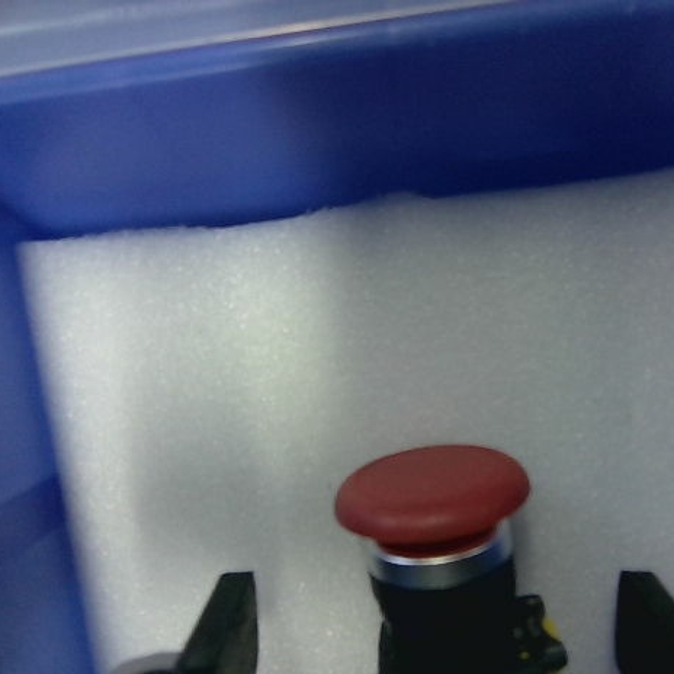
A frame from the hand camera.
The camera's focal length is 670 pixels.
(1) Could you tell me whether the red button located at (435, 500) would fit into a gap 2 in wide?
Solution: yes
